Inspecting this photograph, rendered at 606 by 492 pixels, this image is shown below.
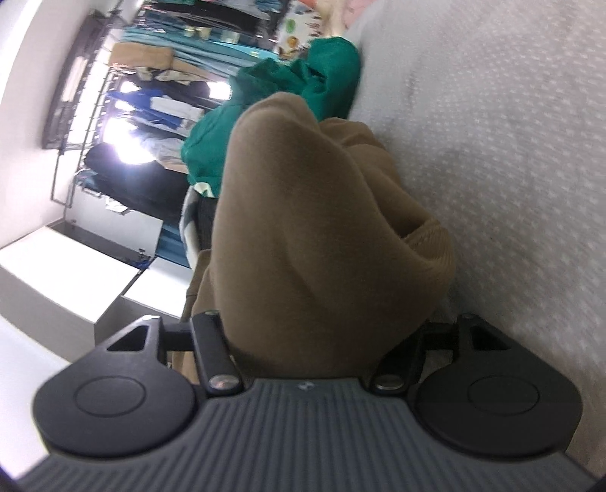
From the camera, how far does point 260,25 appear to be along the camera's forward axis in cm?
122.0

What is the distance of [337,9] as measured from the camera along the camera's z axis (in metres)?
1.10

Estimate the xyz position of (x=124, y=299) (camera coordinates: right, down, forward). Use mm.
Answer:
(-1224, 411, 1549)

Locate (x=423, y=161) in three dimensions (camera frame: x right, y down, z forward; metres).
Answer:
(0.079, -0.052, 0.179)

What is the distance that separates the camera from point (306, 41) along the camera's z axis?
1.22 meters

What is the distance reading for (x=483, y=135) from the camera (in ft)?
0.42

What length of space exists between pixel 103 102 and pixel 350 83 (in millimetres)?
2113

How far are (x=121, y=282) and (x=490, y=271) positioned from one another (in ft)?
6.84

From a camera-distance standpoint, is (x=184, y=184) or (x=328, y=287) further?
(x=184, y=184)

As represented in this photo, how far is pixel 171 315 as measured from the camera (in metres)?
1.64

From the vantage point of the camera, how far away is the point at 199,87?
1.23m

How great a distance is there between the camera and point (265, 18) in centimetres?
118.9

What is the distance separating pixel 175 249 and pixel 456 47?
8.174ft

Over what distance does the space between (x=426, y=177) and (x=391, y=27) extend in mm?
280

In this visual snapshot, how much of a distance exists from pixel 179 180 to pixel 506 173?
1607 mm

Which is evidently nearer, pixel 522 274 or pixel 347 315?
pixel 347 315

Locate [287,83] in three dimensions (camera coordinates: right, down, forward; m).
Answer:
(-0.041, -0.282, 0.462)

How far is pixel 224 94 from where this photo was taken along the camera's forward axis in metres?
1.33

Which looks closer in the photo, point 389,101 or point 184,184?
point 389,101

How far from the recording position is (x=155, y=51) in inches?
43.50

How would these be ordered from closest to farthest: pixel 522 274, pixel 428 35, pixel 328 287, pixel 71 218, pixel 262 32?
pixel 328 287 → pixel 522 274 → pixel 428 35 → pixel 262 32 → pixel 71 218

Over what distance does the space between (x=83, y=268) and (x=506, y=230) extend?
220.9 centimetres

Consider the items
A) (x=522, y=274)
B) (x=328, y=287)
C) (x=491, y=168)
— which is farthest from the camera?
(x=491, y=168)
